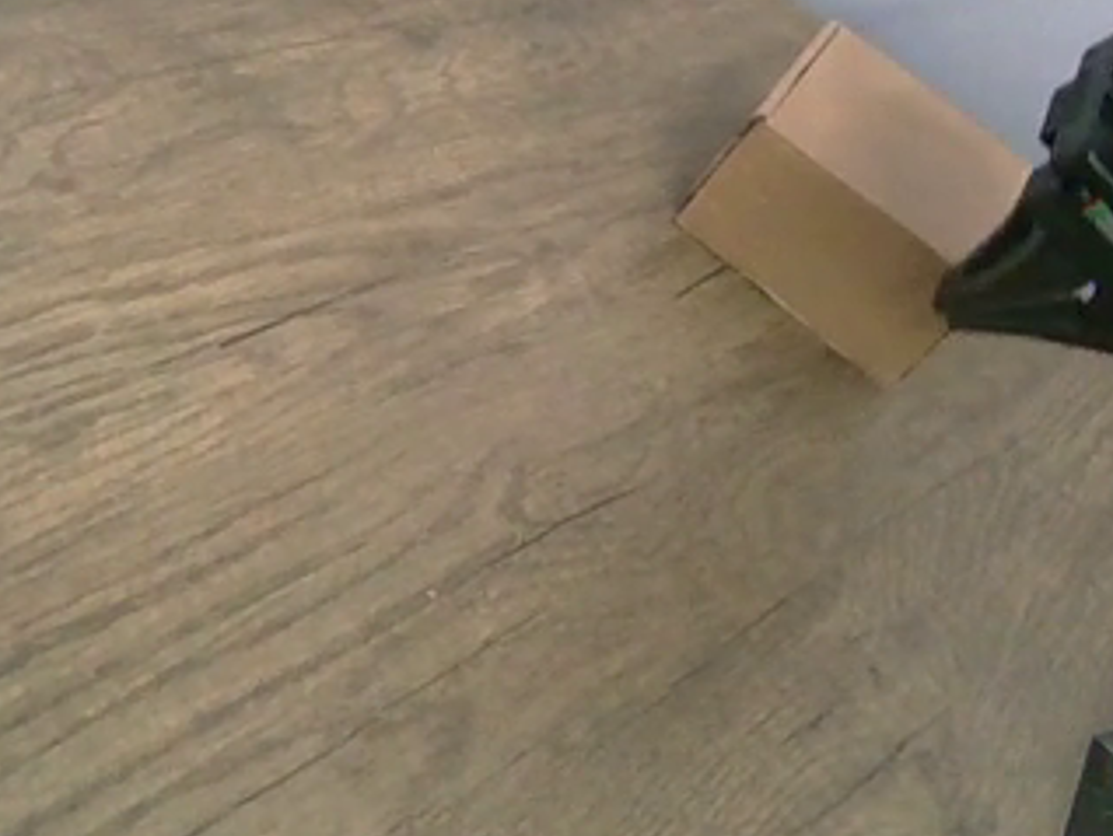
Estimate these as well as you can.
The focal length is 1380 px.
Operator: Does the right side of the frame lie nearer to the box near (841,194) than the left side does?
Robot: Yes
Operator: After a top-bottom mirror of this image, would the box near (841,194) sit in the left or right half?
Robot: Right
